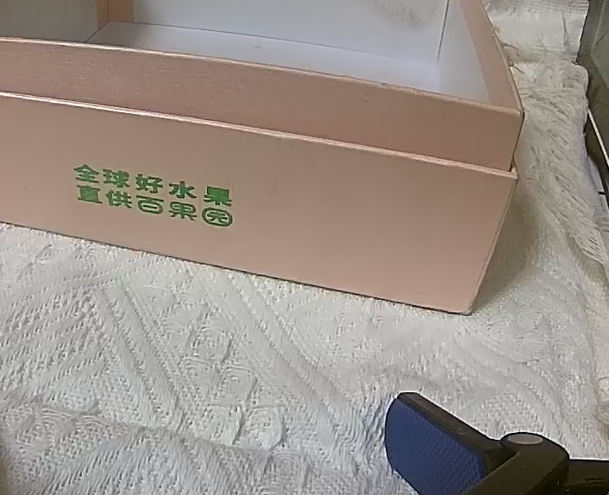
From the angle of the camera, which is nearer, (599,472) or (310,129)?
(599,472)

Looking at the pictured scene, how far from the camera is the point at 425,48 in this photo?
0.345 m

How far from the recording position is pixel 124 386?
0.160m

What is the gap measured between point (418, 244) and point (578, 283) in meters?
0.065

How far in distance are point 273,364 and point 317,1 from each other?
23.1cm

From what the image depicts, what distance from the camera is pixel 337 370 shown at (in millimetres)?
176

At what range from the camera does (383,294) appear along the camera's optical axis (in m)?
0.198

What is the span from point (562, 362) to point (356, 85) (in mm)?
98

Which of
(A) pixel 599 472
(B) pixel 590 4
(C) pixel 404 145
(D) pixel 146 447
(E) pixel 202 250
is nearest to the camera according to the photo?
(A) pixel 599 472

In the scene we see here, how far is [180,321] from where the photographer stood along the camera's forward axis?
0.598ft

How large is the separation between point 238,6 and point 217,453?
266mm

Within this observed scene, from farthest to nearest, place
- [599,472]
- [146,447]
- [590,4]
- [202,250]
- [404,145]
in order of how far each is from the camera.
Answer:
1. [590,4]
2. [202,250]
3. [404,145]
4. [146,447]
5. [599,472]

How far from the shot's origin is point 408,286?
0.196m

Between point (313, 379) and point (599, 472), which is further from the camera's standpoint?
point (313, 379)

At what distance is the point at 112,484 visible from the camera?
13.7cm

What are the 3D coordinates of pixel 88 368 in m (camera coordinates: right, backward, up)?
(-0.056, -0.163, -0.032)

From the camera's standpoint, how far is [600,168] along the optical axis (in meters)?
0.258

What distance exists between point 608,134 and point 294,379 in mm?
185

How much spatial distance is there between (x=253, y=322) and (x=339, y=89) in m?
0.070

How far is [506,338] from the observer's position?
0.622ft

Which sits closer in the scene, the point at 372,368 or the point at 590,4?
the point at 372,368

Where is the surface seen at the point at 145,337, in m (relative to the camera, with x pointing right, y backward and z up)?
(-0.043, -0.175, -0.025)

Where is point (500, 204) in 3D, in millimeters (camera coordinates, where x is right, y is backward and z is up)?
(55, -174, 12)
